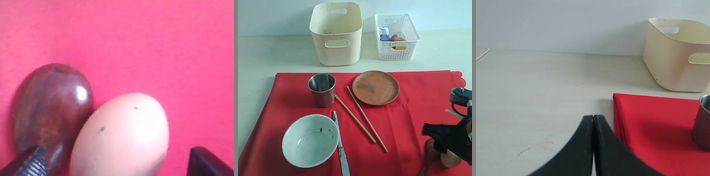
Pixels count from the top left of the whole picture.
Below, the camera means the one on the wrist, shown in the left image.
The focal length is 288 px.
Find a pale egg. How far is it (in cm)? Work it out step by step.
Position in the image: (119, 148)
Edges: (81, 131), (156, 173)
Apparent size = √((156 − 81)² + (173 − 131)²) = 86 px
True size ≈ 3.8 cm
Distance = focal length × true size / apparent size = 288 × 3.8 / 86 = 12.7 cm
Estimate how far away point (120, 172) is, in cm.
11.7
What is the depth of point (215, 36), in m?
0.152
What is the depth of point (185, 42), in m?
0.152
